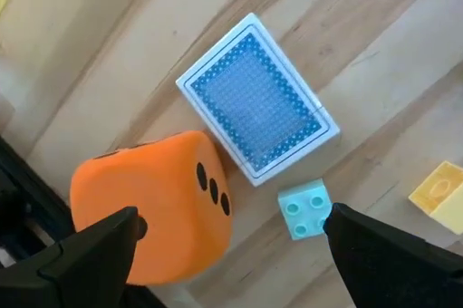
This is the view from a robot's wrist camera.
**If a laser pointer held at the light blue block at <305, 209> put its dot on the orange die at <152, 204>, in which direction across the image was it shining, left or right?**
left

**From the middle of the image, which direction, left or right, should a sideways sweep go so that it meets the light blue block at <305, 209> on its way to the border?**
right

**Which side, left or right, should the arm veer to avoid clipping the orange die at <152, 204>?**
right

